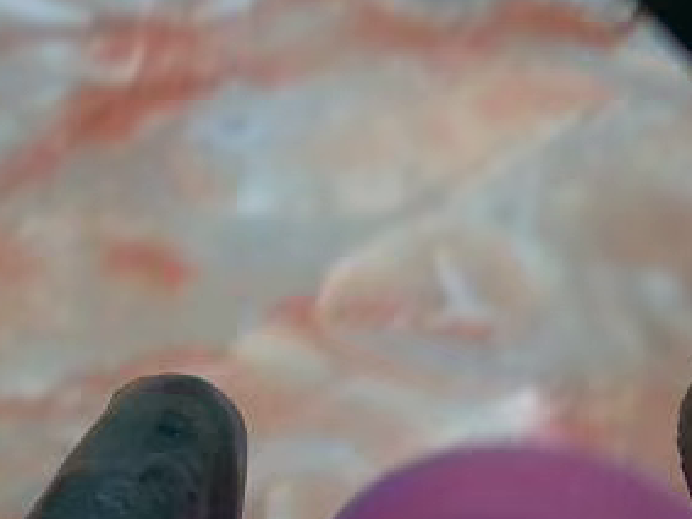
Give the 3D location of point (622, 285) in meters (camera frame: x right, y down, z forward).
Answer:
(0.091, 0.009, 0.325)

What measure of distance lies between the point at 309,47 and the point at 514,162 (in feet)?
0.322

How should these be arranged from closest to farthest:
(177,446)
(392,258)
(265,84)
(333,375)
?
(177,446), (333,375), (392,258), (265,84)

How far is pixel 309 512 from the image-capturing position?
23.4 centimetres

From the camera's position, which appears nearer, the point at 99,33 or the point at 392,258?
the point at 392,258

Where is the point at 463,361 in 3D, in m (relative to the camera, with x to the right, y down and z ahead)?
(0.034, 0.029, 0.284)

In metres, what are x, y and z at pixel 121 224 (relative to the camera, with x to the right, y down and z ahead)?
(-0.067, -0.010, 0.304)

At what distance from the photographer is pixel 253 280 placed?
0.966ft

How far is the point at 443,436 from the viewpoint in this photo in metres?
0.260

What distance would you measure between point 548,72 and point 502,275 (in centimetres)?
14.8

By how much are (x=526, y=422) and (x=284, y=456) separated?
0.227 feet

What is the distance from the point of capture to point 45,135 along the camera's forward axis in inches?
13.08

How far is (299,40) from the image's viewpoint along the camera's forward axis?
1.351 ft

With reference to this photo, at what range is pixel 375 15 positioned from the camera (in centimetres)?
44.2

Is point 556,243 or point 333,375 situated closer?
point 333,375

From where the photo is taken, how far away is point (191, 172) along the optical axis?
0.330 m

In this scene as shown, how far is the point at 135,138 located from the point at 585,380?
0.548ft

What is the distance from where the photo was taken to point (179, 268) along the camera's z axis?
0.294 metres

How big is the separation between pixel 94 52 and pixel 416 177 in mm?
127

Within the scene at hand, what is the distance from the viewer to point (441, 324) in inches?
11.60

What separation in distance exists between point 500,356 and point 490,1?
0.240 metres

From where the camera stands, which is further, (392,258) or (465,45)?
(465,45)

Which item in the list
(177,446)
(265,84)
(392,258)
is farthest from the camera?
(265,84)
